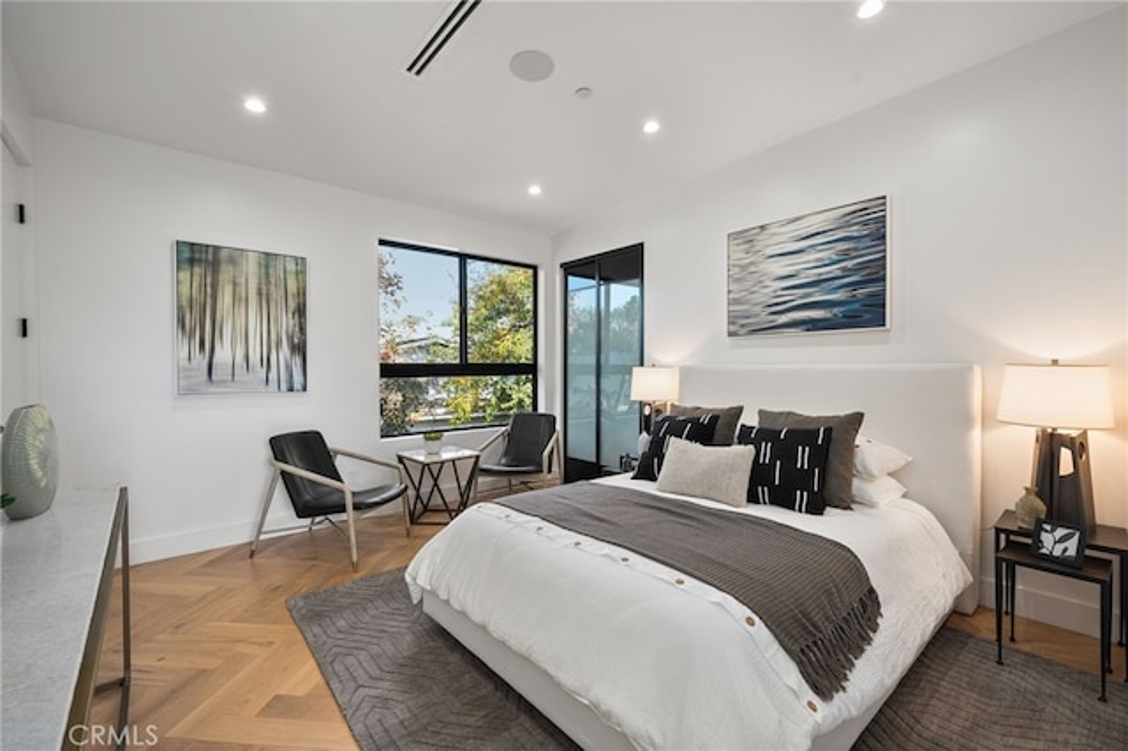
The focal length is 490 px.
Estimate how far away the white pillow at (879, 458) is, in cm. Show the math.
Opposite edges: (854, 459), (912, 459)
True size ≈ 31.4 cm
Size in the image = 912 - 854 = 58 px
Distance from the camera = focal length * true size / size in the image = 490 * 31.4 / 58 = 265.3 cm
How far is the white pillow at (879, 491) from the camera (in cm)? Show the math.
Opposite edges: (852, 492), (906, 490)
True size ≈ 28.4 cm
Size in the image = sqrt((906 - 852)^2 + (492 - 490)^2) = 54 px
Distance from the camera = focal length * true size / size in the image = 490 * 28.4 / 54 = 257.7 cm
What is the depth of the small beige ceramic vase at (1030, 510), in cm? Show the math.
Opposite edges: (1030, 486), (1030, 529)
True size ≈ 19.8 cm
Size in the image = 529 - 486 = 43 px
Distance from the camera = focal length * true size / size in the image = 490 * 19.8 / 43 = 225.6 cm
